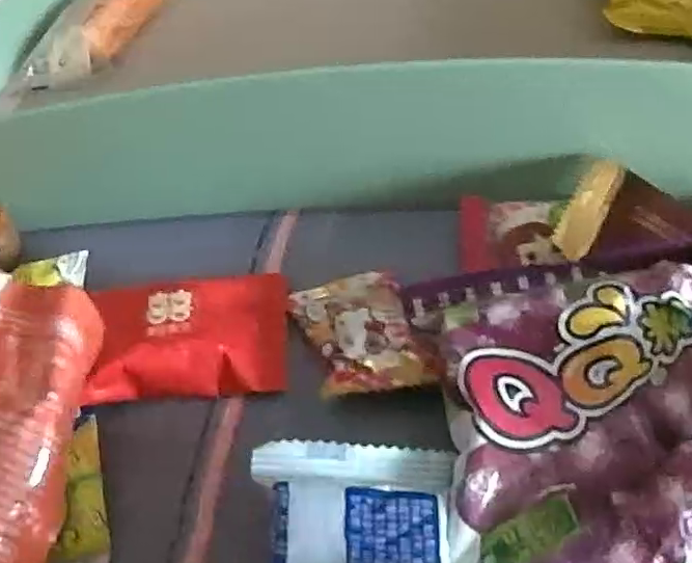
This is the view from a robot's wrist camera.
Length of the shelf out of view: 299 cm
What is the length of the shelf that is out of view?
The shelf that is out of view is 299 cm long.
In terms of distance to the camera, which is greater: the red packet at (192,346) or the surface at (104,179)? Reply in plain English.
The surface at (104,179) is the farther one.
Work out how far the surface at (157,334) is from the camera's viewpoint. Reply in plain English.
The surface at (157,334) sits about 21.9 cm away.
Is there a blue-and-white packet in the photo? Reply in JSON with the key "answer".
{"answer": "yes"}
In terms of distance from the camera, by what margin does the mint-green box at (363,143) exceed the purple grape-candy bag at (612,455)? Reply in plain English.
About 9.3 cm.
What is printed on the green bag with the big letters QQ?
The bag with the big letters QQ is purple rather than green, and it has fruit pictures printed around the letters.
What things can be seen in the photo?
There are several wrapped snacks and candies, including a purple bag, a red packet and a blue-and-white packet, along with a mint-green raised edge and a dark striped surface.
Between the mint-green box at (363,143) and the purple grape-candy bag at (612,455), how far is it? Reply in plain English.
It comes to 13.5 cm.
